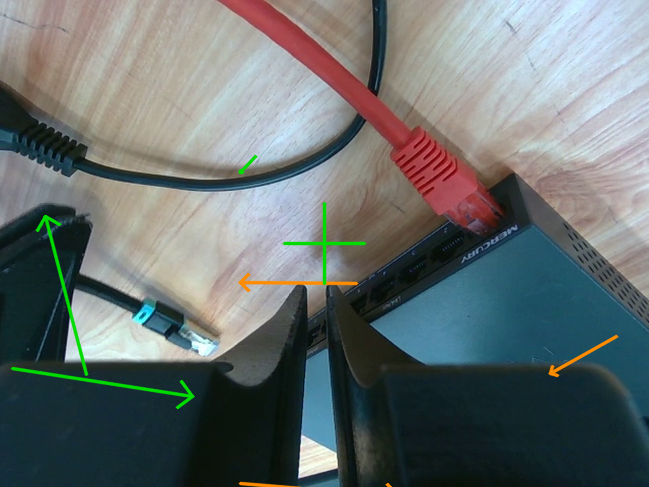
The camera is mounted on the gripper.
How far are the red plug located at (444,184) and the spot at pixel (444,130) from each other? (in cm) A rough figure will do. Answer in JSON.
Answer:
{"value_cm": 2}
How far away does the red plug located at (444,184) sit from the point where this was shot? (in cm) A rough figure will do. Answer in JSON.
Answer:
{"value_cm": 10}
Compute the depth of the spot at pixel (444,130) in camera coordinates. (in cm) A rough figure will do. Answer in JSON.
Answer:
{"value_cm": 11}
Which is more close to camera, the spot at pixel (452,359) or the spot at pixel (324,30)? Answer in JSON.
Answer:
{"value": "spot at pixel (324,30)"}
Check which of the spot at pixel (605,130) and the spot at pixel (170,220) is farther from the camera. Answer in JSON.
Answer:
{"value": "spot at pixel (170,220)"}
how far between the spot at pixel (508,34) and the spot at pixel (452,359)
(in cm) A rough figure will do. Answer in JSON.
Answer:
{"value_cm": 10}
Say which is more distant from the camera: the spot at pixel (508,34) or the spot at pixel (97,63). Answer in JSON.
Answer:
{"value": "spot at pixel (97,63)"}
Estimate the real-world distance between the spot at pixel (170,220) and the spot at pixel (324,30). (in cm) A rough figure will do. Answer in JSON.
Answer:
{"value_cm": 9}
